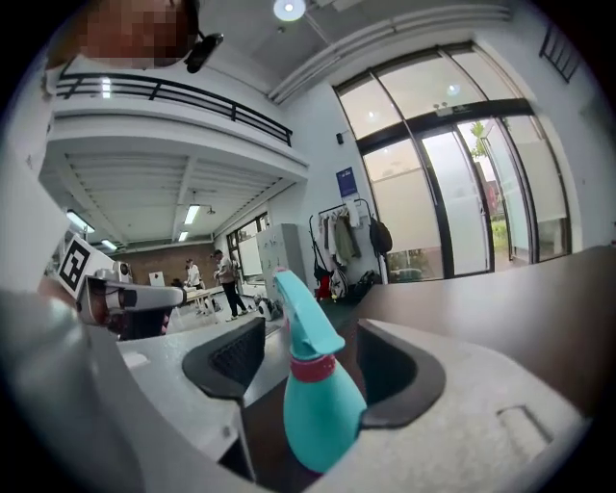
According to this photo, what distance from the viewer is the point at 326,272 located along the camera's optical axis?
233.3cm

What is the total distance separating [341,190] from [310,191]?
63.1 centimetres

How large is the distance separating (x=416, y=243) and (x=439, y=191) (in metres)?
0.843

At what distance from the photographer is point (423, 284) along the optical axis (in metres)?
0.465

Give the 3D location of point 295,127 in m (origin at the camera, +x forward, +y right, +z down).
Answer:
(2.587, -0.320, -2.599)

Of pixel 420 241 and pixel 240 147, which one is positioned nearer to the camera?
pixel 240 147

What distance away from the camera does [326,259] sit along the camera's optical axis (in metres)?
2.297

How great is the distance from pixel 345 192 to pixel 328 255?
1051mm

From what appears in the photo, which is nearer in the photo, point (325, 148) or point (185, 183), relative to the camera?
point (185, 183)

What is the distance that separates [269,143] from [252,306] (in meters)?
3.720

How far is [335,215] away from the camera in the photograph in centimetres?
203.4

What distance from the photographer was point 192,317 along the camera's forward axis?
324.1 cm

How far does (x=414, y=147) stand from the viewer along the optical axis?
1.681 metres

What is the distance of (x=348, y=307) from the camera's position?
6.274ft

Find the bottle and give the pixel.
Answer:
(315, 395)

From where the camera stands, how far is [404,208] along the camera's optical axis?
1.965 metres

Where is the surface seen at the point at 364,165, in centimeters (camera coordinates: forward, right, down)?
(216.1, 90.7, -140.1)

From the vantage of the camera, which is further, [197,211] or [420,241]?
[197,211]
